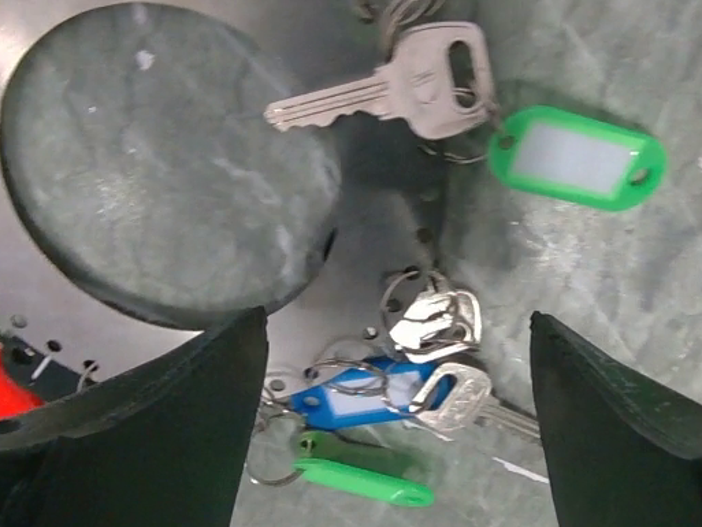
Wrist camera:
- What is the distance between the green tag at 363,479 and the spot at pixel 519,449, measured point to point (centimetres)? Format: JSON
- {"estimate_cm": 5.3}
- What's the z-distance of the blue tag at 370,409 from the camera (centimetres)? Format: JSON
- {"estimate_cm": 18.9}
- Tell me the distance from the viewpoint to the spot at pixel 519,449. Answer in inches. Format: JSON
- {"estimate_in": 7.7}
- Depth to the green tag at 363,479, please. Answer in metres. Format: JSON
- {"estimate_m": 0.195}
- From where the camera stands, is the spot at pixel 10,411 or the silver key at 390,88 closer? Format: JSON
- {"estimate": "silver key at 390,88"}
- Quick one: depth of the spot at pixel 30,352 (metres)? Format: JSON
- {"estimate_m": 0.192}
